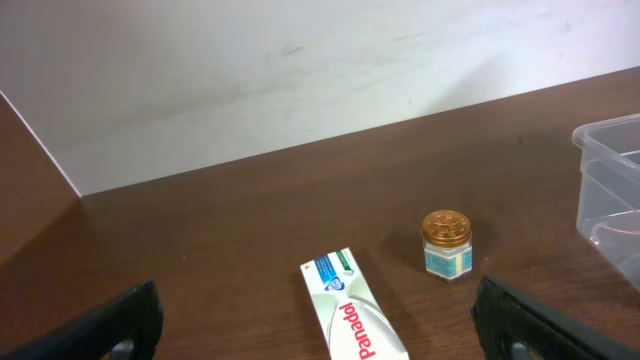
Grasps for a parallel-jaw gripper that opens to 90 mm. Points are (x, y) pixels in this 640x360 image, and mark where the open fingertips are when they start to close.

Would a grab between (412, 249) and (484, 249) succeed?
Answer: Yes

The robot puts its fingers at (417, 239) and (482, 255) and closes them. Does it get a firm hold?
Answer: Yes

